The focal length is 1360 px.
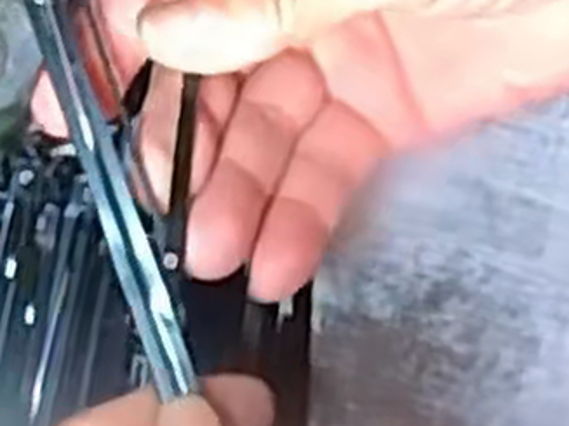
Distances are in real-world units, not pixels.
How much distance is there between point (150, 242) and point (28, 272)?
0.052 m

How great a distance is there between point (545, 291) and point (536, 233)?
0.014 m

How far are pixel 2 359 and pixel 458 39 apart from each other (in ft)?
0.401

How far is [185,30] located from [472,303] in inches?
4.28

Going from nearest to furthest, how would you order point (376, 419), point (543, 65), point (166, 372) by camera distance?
1. point (166, 372)
2. point (543, 65)
3. point (376, 419)

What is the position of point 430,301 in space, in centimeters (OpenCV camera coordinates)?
(3.5, 2.1, 33.2)

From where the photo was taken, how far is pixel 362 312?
33.0 cm

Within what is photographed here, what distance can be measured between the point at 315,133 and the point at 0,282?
77 millimetres

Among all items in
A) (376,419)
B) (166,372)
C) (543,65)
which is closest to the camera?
(166,372)

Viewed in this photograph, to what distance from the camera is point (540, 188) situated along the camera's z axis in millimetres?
337

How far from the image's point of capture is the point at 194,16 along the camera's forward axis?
265 millimetres

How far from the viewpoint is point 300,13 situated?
0.267m

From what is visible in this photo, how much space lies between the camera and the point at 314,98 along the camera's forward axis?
0.996 feet

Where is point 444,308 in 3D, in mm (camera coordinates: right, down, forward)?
(38, 23, 331)

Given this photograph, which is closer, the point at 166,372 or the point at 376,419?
the point at 166,372

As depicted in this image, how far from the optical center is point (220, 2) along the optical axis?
26.8cm

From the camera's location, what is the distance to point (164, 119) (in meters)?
0.275

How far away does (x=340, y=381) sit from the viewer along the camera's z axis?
1.064ft

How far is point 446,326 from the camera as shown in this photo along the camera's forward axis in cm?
33.0

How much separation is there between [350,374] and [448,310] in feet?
0.093

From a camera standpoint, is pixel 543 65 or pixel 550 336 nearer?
pixel 543 65

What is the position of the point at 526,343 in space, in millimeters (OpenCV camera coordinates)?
(57, 31, 331)
